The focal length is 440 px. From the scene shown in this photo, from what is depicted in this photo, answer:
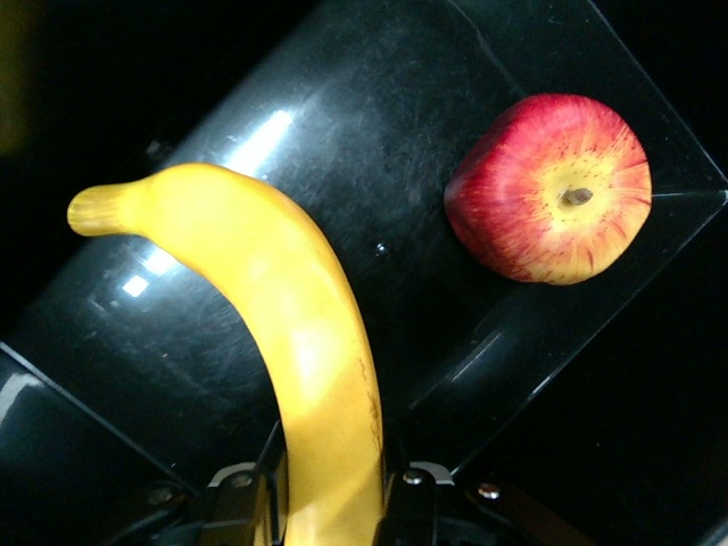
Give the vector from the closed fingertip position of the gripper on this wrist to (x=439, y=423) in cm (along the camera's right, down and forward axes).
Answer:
(4.7, 1.2, 6.0)

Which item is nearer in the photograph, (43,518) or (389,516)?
(389,516)

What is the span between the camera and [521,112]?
15.4cm

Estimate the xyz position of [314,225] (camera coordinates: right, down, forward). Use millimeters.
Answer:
(-17, -17, 143)

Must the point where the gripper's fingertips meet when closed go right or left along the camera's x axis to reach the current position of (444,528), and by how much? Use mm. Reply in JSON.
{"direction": "right", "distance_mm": 29}

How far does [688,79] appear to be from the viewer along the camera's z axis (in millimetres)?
199

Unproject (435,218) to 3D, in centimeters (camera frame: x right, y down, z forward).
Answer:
(3.2, -2.8, 20.9)

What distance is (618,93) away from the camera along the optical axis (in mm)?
211

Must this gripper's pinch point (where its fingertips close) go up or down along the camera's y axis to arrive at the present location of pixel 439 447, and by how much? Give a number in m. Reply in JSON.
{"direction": "down", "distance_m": 0.025}

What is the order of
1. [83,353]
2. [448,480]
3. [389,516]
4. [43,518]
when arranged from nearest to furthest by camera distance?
1. [389,516]
2. [448,480]
3. [43,518]
4. [83,353]

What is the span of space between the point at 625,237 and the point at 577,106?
0.05 metres

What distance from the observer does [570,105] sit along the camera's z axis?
0.15 metres

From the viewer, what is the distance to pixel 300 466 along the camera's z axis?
0.13 m

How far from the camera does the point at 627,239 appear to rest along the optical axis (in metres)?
0.15

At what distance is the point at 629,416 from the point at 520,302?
68 mm

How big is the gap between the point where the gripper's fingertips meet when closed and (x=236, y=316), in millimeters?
78

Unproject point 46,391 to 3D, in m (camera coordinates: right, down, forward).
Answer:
(-0.145, 0.051, 0.197)

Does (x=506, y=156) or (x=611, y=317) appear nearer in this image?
(x=506, y=156)

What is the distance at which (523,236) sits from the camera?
152 millimetres

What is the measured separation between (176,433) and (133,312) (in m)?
0.06

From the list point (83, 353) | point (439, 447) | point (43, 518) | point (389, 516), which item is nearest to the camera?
point (389, 516)

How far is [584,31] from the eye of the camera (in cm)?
20.5

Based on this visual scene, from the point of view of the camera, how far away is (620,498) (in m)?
0.16

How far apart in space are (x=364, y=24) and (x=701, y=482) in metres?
0.22

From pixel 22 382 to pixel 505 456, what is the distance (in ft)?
0.75

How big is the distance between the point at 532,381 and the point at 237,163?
18.1cm

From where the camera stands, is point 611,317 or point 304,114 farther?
point 611,317
